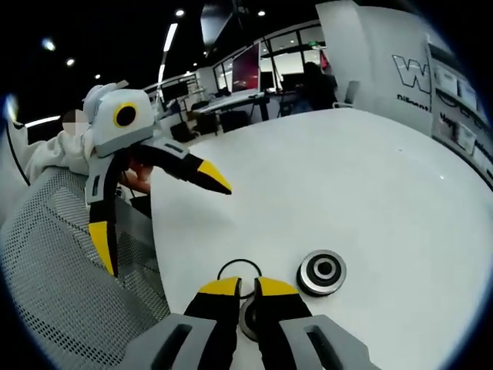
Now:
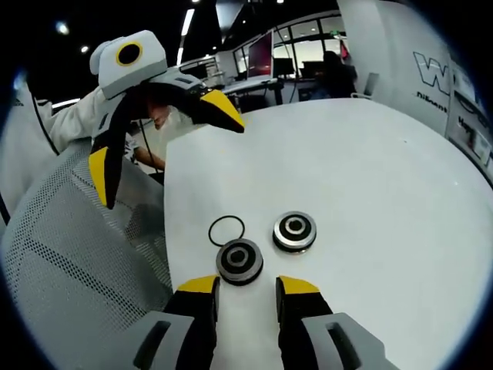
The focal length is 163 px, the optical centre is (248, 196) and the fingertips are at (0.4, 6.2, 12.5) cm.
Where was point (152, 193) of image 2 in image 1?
[136, 223]
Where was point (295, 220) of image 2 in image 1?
[324, 261]
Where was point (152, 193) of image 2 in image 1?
[135, 223]
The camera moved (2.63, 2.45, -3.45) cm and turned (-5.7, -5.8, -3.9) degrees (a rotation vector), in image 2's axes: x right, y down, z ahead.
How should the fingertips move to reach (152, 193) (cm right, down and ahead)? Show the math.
Same point in image 1: (136, 223)
Lens distortion: too large to triangulate
Estimated depth ≈ 25.9 cm
Right of the camera ≈ -17.2 cm
Down from the camera ≈ -0.6 cm
Offset = (right, down, depth) - fingertips = (-17.2, -0.6, 25.9) - (0.4, 6.2, 12.5) = (-17.6, -6.8, 13.4) cm
Would the fingertips close on that exact spot? no
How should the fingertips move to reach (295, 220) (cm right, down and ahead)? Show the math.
Same point in image 1: (324, 261)
Lens distortion: too large to triangulate
Estimated depth ≈ 15.5 cm
Right of the camera = (x - centre x) * depth / focal length = (295 - 248) * 15.5 / 163 = 4.5 cm
Down from the camera = (y - centre y) * depth / focal length = (220 - 196) * 15.5 / 163 = 2.3 cm
Offset = (right, down, depth) - fingertips = (4.5, 2.3, 15.5) - (0.4, 6.2, 12.5) = (4.1, -3.9, 3.0) cm
Would the fingertips close on that exact spot? no
